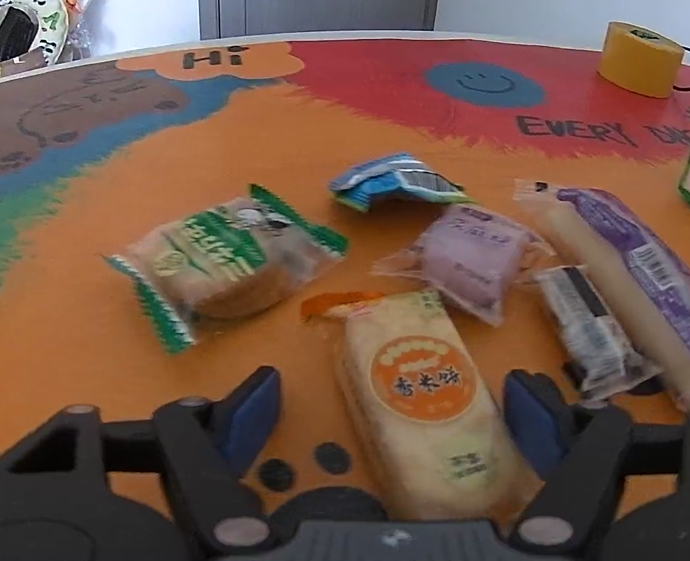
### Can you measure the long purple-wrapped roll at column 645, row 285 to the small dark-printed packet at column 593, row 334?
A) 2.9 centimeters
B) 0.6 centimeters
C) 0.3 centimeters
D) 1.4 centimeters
A

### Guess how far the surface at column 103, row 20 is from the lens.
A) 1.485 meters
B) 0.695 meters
A

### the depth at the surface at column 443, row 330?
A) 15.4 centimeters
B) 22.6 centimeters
A

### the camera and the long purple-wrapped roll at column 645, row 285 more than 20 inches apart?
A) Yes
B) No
B

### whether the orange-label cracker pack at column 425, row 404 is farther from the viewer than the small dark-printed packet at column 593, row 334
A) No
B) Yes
A

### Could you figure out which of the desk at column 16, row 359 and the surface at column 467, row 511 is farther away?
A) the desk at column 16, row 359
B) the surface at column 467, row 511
A

